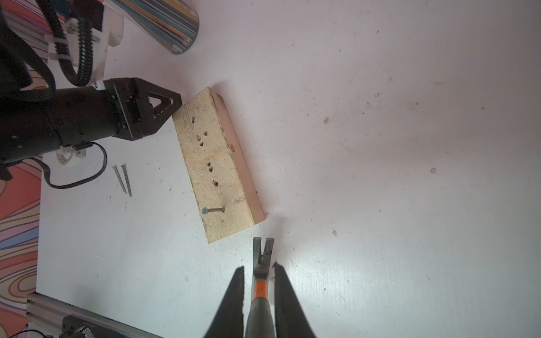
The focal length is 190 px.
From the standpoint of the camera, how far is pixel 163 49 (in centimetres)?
38.8

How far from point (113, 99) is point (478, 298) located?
44.5 centimetres

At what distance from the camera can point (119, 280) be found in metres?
0.39

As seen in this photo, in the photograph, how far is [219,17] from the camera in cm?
33.7

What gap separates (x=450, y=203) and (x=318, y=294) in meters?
0.18

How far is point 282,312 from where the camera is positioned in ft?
0.22

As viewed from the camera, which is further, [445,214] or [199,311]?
[199,311]

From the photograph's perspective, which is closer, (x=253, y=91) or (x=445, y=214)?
(x=445, y=214)

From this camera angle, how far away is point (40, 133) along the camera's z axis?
0.627 feet

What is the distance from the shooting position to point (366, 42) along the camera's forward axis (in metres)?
0.24

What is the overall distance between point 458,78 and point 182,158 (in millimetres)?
393

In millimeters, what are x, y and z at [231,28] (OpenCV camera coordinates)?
(-51, -224, 324)

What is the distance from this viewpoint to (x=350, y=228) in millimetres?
234

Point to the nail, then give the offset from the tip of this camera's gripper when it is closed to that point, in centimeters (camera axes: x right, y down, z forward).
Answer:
(212,209), offset (-6.9, 0.3, 16.8)

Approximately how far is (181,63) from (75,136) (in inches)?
8.76

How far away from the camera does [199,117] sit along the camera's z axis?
28.8cm

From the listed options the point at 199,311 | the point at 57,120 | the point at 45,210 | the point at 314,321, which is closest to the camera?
the point at 57,120

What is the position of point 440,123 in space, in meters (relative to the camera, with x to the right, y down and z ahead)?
(0.197, -0.046, 0.207)
